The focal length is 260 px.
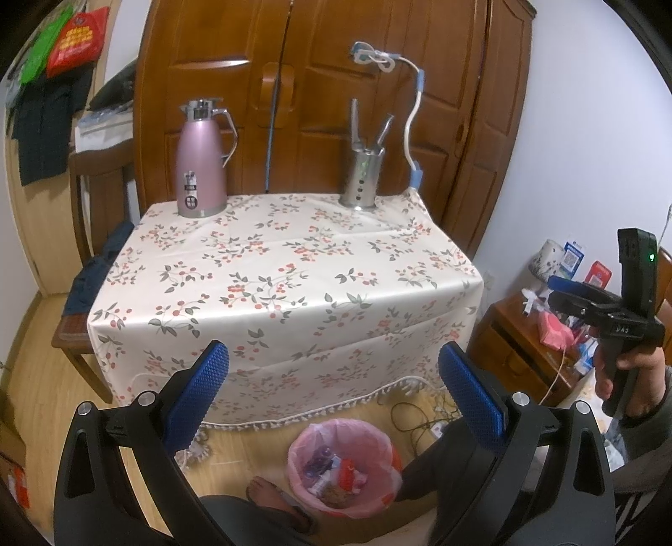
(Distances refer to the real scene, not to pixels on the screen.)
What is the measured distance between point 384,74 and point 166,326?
88.0 centimetres

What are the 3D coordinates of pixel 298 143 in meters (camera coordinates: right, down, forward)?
(-0.101, -0.392, 0.693)

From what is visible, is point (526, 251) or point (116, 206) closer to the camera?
point (116, 206)

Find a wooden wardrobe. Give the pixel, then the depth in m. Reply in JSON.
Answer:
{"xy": [319, 84], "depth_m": 0.598}

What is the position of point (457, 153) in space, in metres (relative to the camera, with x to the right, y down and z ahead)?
(0.522, -0.509, 0.910)

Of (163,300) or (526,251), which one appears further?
(526,251)

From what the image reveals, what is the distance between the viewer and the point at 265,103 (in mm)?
580

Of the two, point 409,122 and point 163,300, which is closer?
point 163,300

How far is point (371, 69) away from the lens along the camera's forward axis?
1.998ft

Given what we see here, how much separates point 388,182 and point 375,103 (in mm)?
297

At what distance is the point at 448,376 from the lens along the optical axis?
0.323 feet

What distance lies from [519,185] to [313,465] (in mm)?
1563

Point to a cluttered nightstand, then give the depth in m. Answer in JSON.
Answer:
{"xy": [542, 336], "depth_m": 0.738}

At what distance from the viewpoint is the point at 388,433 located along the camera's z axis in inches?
35.35

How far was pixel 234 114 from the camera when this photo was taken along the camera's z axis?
575 millimetres

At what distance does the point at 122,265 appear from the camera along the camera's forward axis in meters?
0.383

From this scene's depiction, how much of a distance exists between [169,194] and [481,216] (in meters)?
1.406

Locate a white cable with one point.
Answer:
(409,122)

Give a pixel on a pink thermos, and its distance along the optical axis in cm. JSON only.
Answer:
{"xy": [200, 162], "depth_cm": 50.5}

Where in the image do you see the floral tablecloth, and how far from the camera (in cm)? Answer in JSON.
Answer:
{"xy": [290, 277], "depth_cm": 43.4}

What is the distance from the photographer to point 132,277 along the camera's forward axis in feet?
1.195

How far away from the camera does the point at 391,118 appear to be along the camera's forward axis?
2.198 ft

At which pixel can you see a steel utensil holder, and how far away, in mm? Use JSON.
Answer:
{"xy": [362, 177], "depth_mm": 685}
